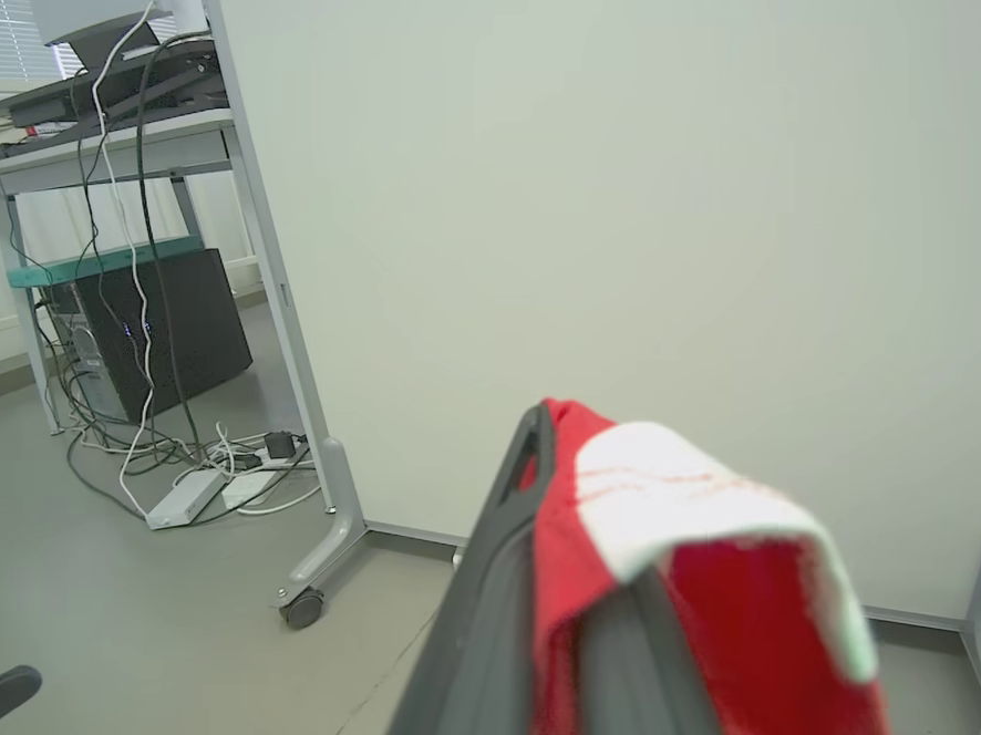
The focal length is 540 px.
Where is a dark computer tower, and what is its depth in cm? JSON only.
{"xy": [95, 302], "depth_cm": 141.7}
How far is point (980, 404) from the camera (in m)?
0.556
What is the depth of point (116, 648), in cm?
82.4
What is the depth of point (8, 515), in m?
1.201
